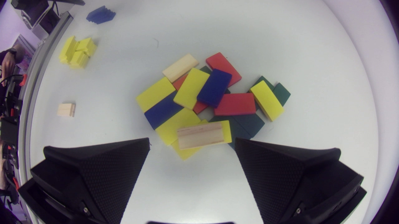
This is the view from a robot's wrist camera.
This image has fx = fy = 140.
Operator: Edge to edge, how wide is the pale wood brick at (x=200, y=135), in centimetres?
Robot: 1.9
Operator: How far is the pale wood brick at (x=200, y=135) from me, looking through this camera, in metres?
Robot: 0.124
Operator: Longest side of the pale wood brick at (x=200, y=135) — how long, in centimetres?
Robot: 4.0
